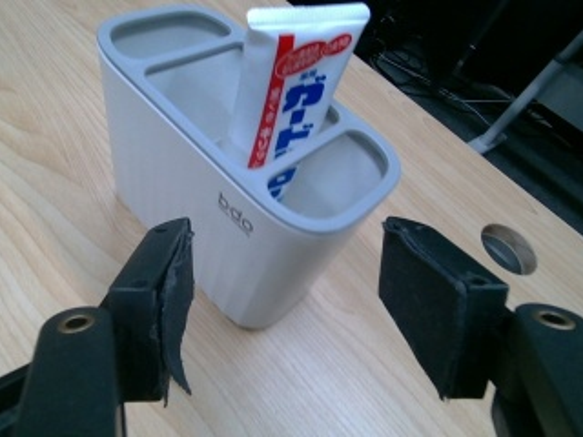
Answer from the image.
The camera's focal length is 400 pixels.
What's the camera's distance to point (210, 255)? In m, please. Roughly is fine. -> 0.20
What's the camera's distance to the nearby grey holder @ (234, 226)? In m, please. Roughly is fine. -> 0.17
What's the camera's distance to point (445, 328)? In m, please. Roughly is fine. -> 0.08
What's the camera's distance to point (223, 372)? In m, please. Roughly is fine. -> 0.21
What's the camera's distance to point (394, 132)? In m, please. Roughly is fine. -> 0.40
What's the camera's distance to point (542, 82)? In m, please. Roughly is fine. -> 1.42
